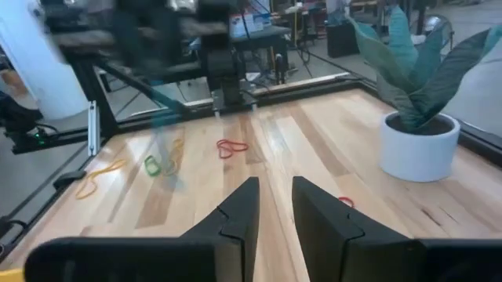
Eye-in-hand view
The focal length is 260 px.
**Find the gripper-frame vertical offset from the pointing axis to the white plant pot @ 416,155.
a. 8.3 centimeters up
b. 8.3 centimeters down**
b

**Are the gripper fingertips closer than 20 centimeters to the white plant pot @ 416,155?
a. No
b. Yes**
a

